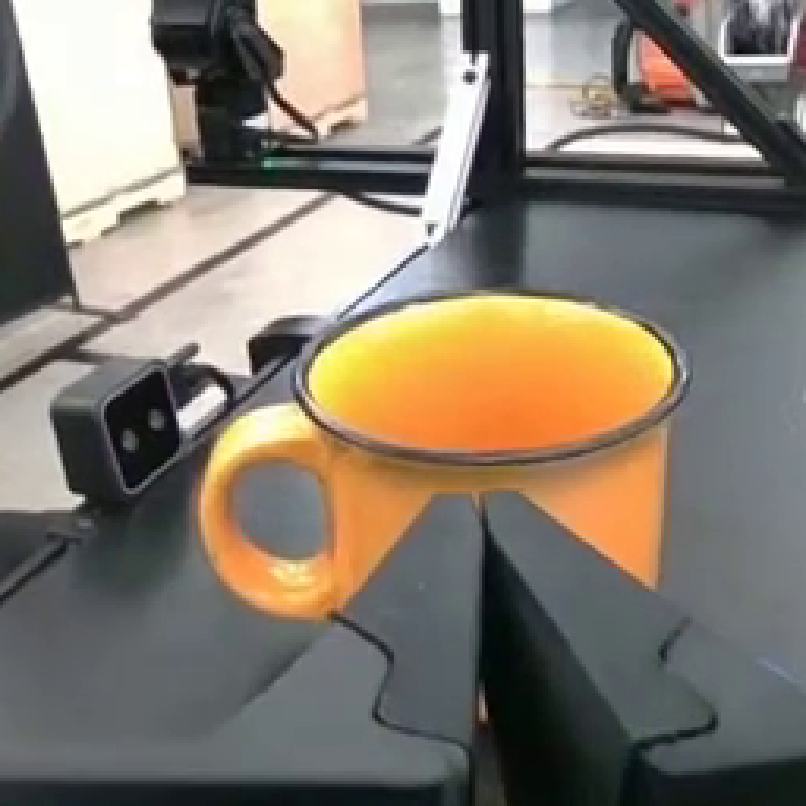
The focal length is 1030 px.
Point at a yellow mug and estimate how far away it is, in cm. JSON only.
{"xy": [476, 395], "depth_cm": 32.3}
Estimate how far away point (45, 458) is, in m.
2.073
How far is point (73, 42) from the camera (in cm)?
309.7
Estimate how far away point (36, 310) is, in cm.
279.6
